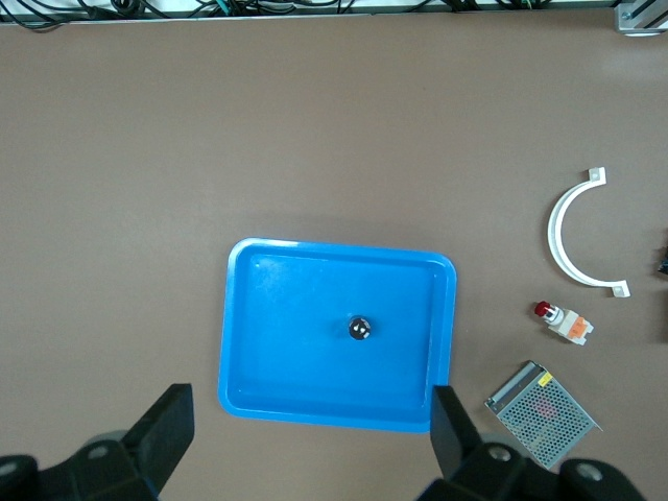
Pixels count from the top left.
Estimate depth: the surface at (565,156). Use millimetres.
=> 621 mm
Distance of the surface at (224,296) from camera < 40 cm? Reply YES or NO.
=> NO
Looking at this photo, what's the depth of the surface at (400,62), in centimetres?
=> 62.3 cm
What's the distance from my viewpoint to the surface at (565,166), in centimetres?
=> 62.1 cm
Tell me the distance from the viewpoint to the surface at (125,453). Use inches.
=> 4.1 in
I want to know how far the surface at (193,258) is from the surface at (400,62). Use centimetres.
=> 44.0 cm
